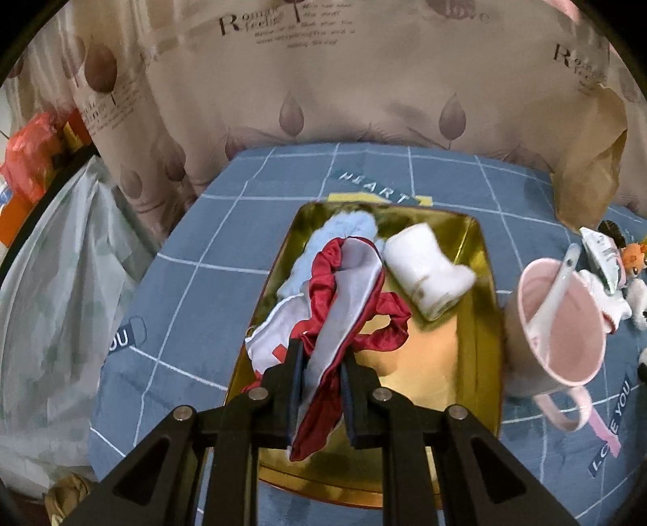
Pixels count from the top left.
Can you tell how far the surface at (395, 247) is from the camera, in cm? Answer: about 21 cm
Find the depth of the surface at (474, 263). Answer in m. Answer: about 0.19 m
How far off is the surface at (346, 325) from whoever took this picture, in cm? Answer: about 11 cm
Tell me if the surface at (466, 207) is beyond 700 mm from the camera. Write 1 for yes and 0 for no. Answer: 0
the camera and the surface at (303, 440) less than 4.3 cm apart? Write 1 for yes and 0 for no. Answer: 0
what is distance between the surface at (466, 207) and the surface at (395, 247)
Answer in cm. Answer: about 15 cm
